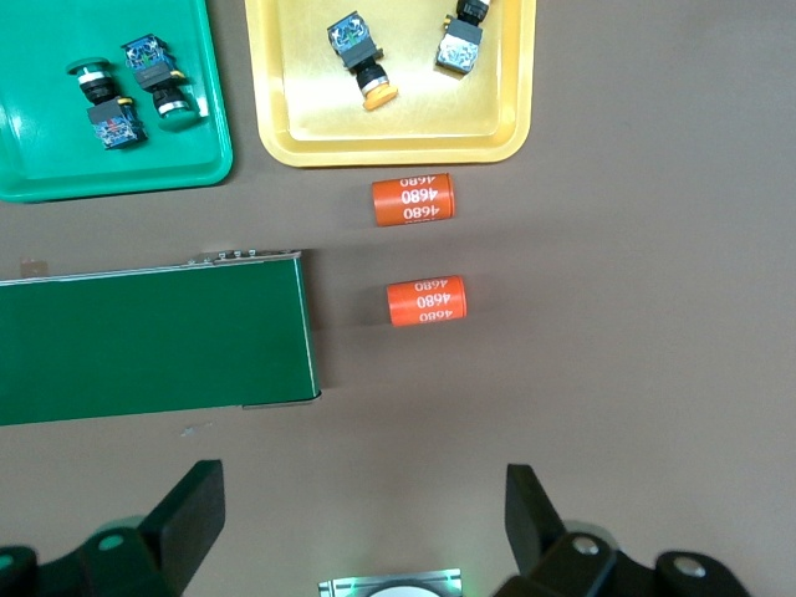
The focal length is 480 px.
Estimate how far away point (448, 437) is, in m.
0.604
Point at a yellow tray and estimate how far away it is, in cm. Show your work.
Pixel: (445, 118)
Endpoints: (254, 83), (531, 83)
Apparent span = 531 - 254 = 277 px
Real span ≈ 26.6 cm
Depth = focal length * real span / apparent span = 480 * 26.6 / 277 = 46.1 cm
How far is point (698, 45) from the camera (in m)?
0.478
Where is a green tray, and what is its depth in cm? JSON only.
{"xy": [54, 158], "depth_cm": 49.3}
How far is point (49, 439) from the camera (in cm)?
58.8
